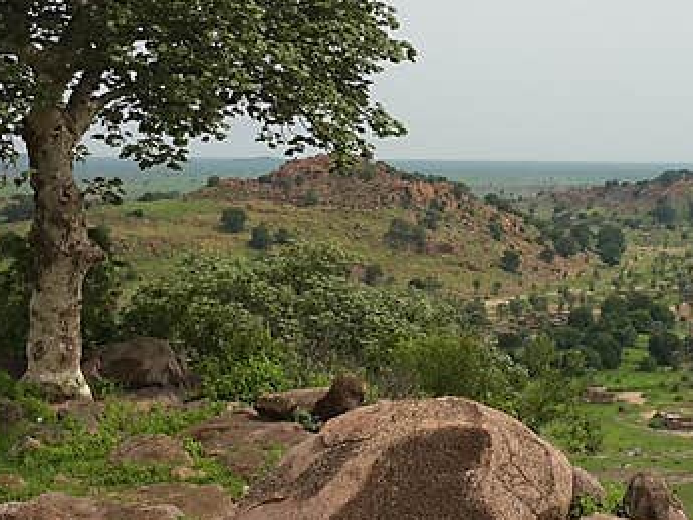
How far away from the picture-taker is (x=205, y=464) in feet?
56.8

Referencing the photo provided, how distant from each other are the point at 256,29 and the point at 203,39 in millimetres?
887

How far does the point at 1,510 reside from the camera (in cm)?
1273

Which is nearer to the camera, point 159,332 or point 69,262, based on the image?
point 69,262

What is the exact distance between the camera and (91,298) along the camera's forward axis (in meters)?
23.0

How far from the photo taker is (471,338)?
90.1ft

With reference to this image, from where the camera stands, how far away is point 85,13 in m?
18.1

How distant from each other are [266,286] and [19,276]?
7.91 metres

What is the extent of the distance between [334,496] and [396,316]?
22.2m

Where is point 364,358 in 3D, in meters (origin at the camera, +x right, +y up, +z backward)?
(0.54, -2.72, -29.61)

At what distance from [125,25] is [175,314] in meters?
7.59

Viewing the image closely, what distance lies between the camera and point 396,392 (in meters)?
25.1

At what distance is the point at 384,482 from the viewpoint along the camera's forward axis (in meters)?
9.57

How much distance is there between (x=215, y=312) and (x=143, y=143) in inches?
180

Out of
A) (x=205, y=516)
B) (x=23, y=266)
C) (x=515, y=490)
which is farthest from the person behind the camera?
(x=23, y=266)

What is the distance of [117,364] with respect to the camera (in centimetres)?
2181

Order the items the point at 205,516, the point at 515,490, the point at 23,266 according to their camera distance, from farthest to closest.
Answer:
1. the point at 23,266
2. the point at 205,516
3. the point at 515,490

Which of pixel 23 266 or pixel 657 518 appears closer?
pixel 657 518

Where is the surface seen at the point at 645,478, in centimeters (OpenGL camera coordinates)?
(546, -400, -1902)

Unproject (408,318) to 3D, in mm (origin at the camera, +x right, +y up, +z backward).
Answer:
(1979, -1821, -33343)

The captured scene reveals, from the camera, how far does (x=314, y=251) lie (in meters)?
32.8

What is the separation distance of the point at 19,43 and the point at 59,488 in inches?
281

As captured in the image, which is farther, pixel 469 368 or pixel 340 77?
pixel 469 368
